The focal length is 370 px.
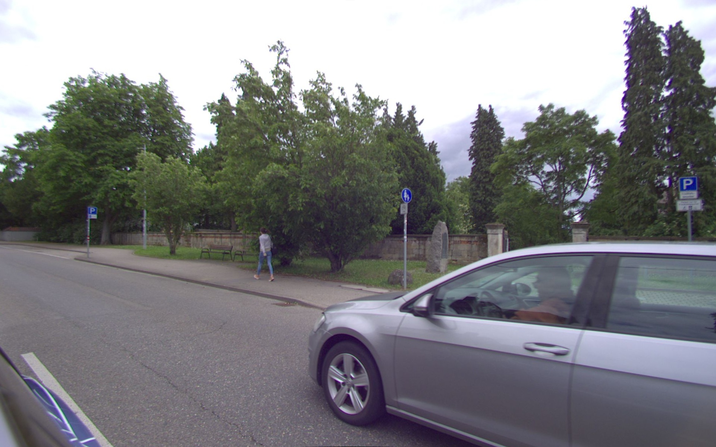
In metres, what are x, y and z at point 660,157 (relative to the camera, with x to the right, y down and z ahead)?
(22.77, -4.68, 27.44)

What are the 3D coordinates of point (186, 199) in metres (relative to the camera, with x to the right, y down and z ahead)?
(-9.98, -1.34, 22.39)

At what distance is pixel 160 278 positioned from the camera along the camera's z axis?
14.4m

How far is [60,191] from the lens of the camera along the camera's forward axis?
3438 centimetres

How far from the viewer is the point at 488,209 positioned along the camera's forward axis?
52024mm

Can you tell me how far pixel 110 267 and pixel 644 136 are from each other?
3562 cm

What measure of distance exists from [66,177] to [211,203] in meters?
20.5

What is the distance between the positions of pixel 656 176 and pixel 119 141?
50.1 metres

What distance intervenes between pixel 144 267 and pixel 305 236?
1129 cm

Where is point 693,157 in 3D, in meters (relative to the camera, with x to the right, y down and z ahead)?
(23.71, -4.41, 25.84)

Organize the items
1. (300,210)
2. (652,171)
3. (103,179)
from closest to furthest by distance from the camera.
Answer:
1. (300,210)
2. (652,171)
3. (103,179)

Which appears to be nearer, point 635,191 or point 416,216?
point 416,216

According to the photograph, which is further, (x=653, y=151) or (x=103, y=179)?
(x=103, y=179)

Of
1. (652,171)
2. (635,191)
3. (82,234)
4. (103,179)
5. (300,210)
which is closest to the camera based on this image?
(300,210)

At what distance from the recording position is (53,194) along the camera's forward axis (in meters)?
35.4

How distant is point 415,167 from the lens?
1888cm

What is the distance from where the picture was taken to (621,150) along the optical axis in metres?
29.7

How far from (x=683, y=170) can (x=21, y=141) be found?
250 ft

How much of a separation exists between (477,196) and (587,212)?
16239 millimetres

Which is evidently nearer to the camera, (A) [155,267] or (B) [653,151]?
(A) [155,267]

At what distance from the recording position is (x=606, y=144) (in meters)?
35.7

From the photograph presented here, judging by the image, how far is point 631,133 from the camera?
28.7m

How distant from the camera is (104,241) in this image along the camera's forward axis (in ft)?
126
